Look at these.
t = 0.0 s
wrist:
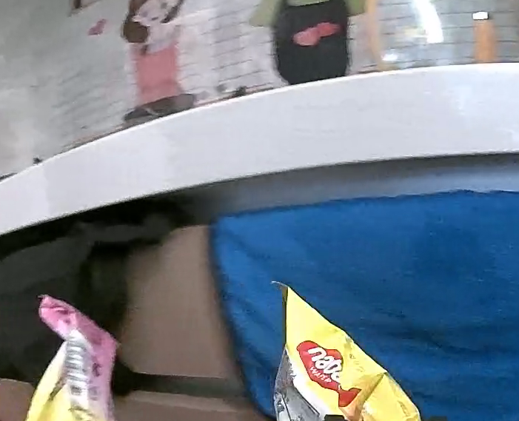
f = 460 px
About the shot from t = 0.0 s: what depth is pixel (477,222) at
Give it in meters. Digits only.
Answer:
0.250
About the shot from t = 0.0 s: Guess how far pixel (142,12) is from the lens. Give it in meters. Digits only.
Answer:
1.046
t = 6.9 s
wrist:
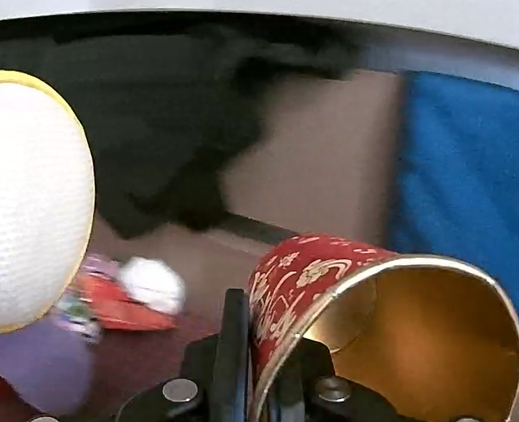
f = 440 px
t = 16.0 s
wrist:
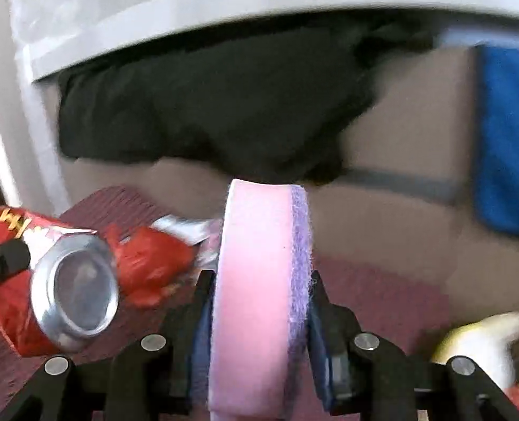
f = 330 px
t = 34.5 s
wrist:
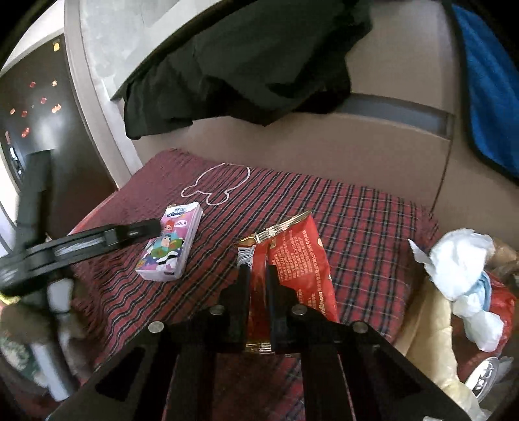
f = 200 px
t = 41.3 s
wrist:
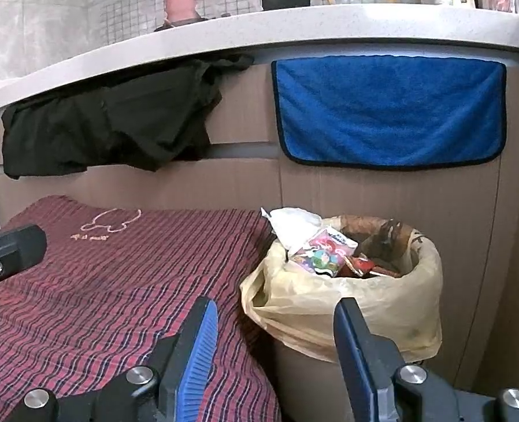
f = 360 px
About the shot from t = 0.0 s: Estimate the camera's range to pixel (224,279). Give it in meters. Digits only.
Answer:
0.327
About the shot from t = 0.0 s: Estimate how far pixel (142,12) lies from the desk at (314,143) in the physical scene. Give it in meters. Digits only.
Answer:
0.961
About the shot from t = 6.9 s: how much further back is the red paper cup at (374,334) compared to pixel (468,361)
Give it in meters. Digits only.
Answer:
0.038
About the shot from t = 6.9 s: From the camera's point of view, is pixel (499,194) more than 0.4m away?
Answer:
No.
